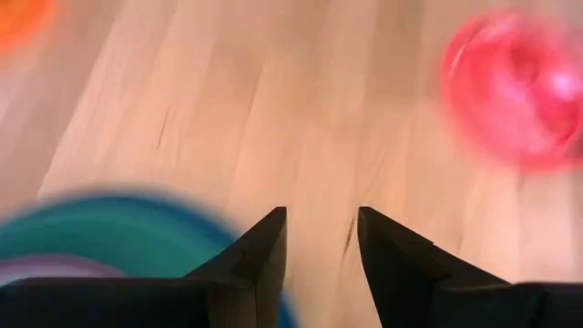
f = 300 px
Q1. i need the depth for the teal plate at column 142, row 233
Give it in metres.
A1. The teal plate at column 142, row 233 appears at a camera distance of 0.216 metres.

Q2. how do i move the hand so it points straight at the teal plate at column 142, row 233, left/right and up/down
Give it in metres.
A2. The lateral and vertical move bringing the gripper in line with the teal plate at column 142, row 233 is 0.122 metres to the left and 0.064 metres down.

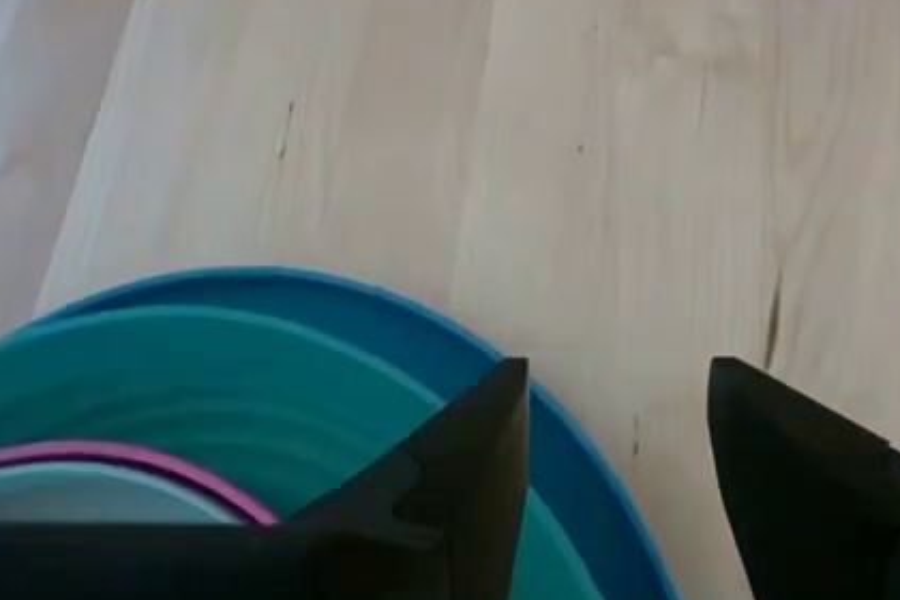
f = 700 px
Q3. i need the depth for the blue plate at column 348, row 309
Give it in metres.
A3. The blue plate at column 348, row 309 appears at a camera distance of 0.207 metres.

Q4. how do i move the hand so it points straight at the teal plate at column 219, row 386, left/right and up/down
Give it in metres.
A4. The lateral and vertical move bringing the gripper in line with the teal plate at column 219, row 386 is 0.103 metres to the left and 0.042 metres down.

